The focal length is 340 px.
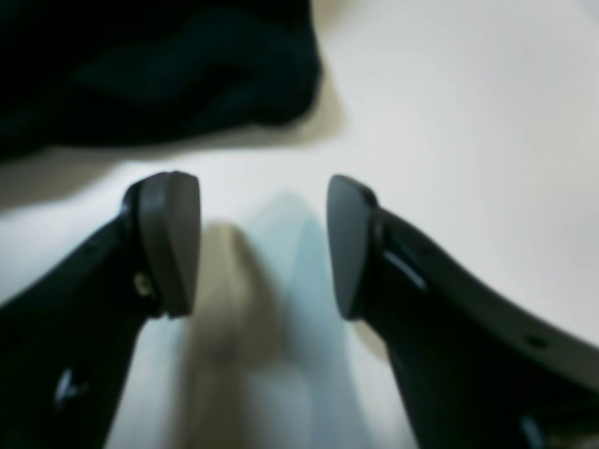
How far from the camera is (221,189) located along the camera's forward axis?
0.131 metres

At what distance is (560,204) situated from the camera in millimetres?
141

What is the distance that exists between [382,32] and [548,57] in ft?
0.247

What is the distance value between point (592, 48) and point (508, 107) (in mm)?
59

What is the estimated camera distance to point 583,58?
16.8 cm

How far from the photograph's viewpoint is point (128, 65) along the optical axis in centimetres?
13.9

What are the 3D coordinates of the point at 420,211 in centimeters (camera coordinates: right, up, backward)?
(4.5, 0.5, -13.5)

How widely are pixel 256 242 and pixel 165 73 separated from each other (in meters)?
0.081

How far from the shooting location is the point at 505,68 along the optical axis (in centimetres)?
16.1

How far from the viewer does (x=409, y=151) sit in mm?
142

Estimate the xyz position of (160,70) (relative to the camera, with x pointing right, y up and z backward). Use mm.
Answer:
(-59, 65, -139)

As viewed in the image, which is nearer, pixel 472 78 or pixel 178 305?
pixel 178 305

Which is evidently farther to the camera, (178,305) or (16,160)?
(16,160)

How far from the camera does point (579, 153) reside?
150mm

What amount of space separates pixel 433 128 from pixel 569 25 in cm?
9.6

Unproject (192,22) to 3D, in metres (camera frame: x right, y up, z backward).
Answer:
(-0.048, 0.091, -0.149)

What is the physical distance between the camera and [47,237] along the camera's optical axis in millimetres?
118

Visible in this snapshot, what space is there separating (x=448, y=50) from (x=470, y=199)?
7.3cm

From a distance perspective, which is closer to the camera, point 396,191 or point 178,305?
point 178,305

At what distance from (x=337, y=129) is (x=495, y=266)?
78mm

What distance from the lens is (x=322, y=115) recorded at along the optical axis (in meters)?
0.144
